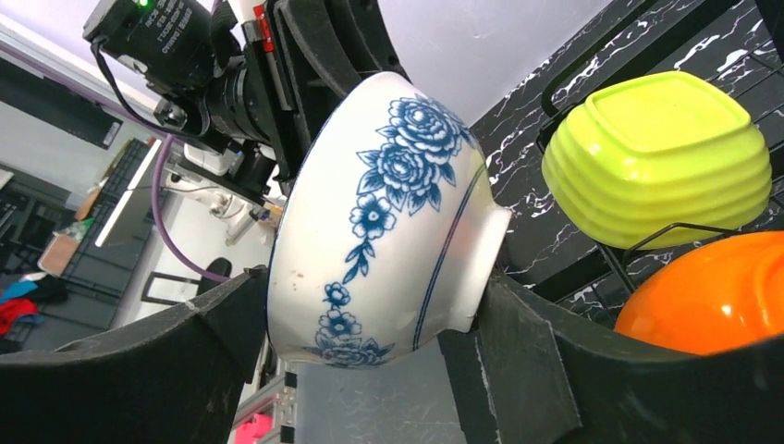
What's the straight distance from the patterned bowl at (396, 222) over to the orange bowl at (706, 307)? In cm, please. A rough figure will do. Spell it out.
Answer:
Eleven centimetres.
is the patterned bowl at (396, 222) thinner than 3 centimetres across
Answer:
No.
